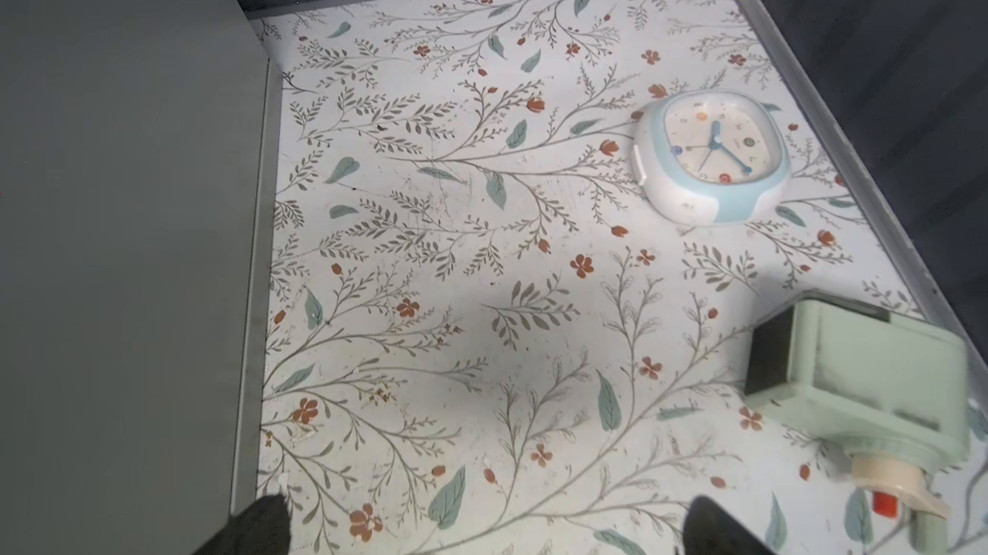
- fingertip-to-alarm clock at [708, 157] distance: 28 cm.
